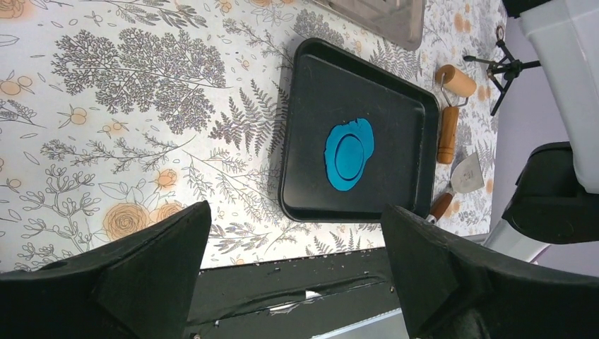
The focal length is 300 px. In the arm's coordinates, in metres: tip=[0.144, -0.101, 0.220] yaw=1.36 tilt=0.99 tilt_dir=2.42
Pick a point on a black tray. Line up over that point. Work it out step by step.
Black tray: pixel (344, 91)
Spot straight below the gripper: (177, 181)
Gap right in the image ≈ 0.242 m
Gap up in the image ≈ 0.124 m
Image right, in the arm's axes = (cos(yaw), sin(yaw)) = (cos(1.36), sin(1.36)) = (0.209, 0.978)
Image up, in the arm's axes = (-sin(yaw), cos(yaw)) = (-0.978, 0.209)
Move = gap right * image right + gap up * image up = 0.242 * (0.209, 0.978) + 0.124 * (-0.978, 0.209) = (-0.071, 0.263) m
Goal = tip + move = (0.144, -0.101) + (-0.071, 0.263) = (0.073, 0.162) m
Distance to move = sqrt((-0.071)^2 + 0.263^2) = 0.272 m
Lined up to begin with (within 0.02 m)? 0.272 >= 0.02, so no
